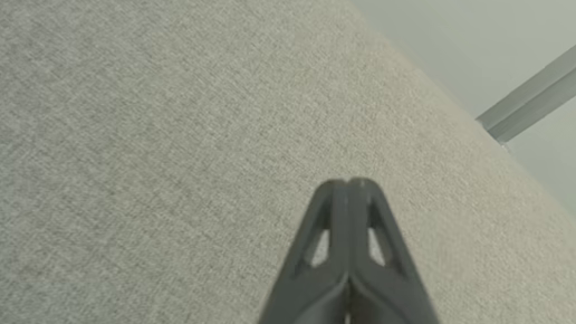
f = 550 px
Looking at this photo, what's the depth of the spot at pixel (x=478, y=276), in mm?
Approx. 273 millimeters.
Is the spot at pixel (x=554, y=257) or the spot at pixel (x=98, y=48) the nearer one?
The spot at pixel (x=98, y=48).
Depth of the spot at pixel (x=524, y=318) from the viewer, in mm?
Approx. 277 millimeters.
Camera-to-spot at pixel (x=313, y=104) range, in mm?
Approx. 269 millimeters.
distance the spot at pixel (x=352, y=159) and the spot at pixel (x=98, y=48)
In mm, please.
Approx. 122 millimeters.
